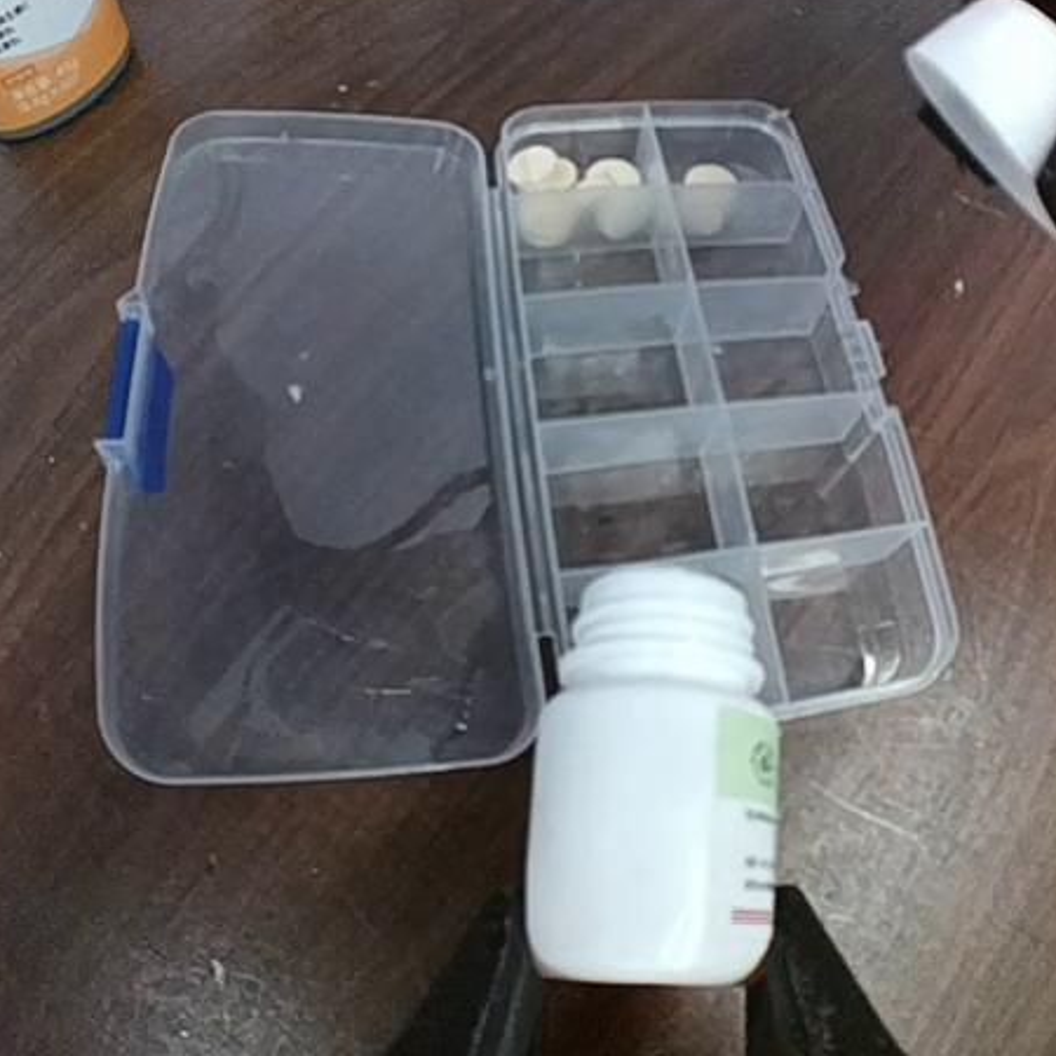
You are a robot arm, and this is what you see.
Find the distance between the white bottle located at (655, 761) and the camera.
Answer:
7.9 cm.
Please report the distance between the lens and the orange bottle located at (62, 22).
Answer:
14.0 cm.
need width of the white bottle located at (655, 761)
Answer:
2.6 cm.
